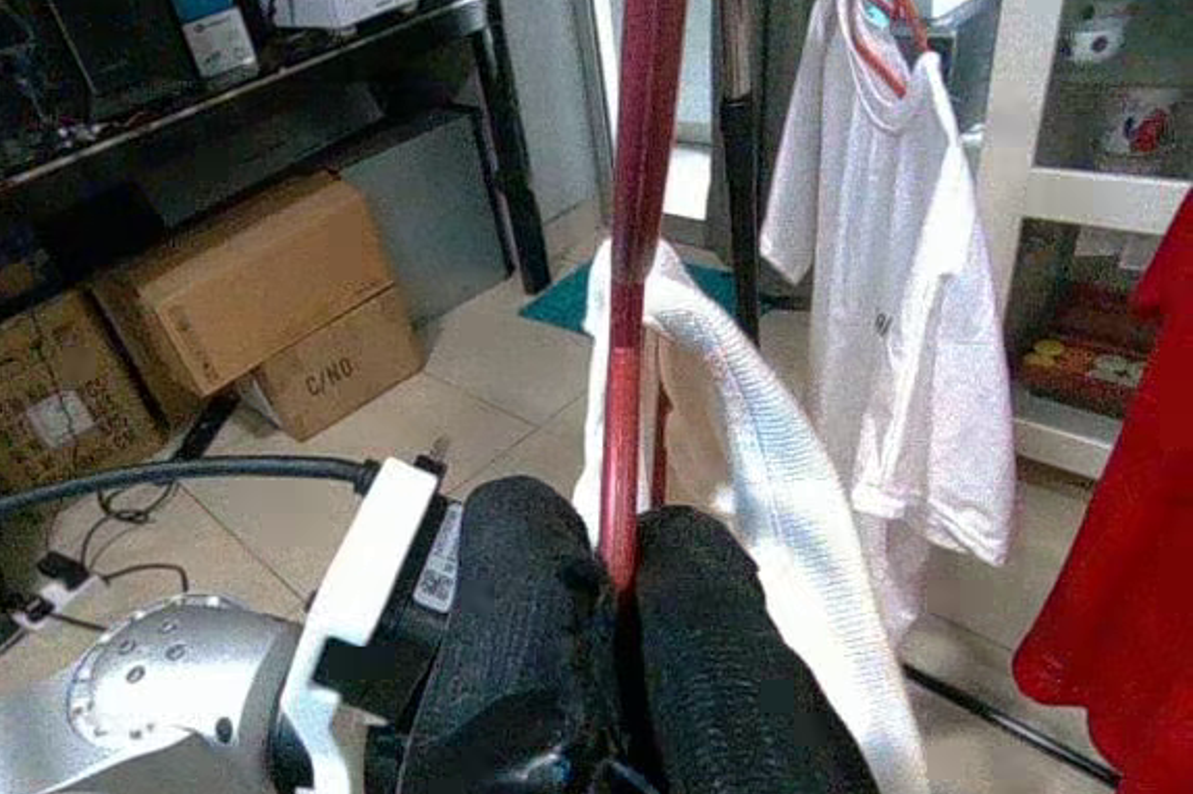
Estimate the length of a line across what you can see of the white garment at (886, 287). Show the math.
True size ≈ 44.0 cm
Edge pixels: (810, 20), (962, 549)
Size in pixels = √((962 − 810)² + (549 − 20)²) = 550 px
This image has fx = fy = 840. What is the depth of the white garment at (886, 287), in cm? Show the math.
Distance = focal length × true size ÷ size in pixels = 840 × 44.0 ÷ 550 = 67.2 cm
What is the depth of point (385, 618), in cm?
18.5
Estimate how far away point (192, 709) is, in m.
0.236
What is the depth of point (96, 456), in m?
1.722
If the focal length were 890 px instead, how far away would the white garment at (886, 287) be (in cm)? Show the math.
Distance = focal length × true size ÷ size in pixels = 890 × 44.0 ÷ 550 = 71.2 cm
